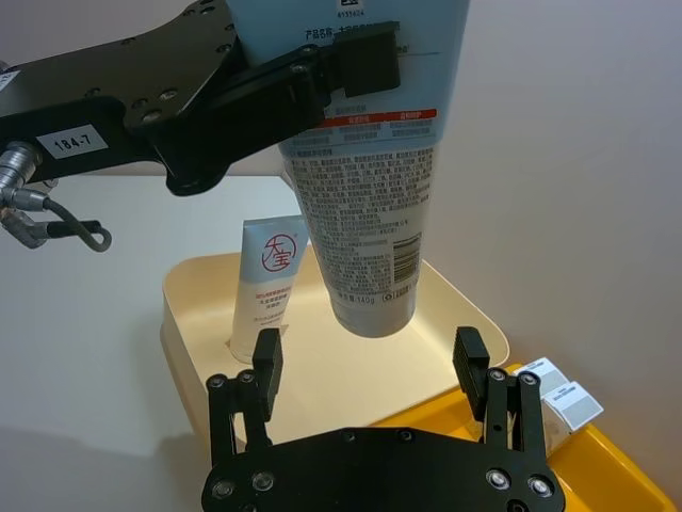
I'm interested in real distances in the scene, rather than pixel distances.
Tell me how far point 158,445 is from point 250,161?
58.5cm

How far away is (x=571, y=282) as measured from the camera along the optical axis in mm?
428

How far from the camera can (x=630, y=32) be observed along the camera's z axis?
0.365m

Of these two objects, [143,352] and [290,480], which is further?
[143,352]

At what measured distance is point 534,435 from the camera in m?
0.128

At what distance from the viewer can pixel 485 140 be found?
49.3 centimetres

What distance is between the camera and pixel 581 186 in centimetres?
41.1

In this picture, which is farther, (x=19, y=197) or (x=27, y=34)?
(x=27, y=34)

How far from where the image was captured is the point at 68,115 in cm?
12.5

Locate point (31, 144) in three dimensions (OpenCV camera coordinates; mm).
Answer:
(-98, -35, 131)

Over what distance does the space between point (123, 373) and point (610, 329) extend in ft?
1.561

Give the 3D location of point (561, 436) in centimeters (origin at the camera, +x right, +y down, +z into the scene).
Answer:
(19.3, 16.0, 36.8)

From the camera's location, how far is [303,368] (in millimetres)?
471

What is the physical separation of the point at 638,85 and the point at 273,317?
0.397 metres

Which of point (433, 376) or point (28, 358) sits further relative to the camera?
point (433, 376)

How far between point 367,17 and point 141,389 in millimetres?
393

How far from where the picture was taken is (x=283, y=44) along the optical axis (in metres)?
0.126

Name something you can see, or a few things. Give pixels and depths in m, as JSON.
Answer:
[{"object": "squeeze tube", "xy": [373, 204], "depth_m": 0.162}]
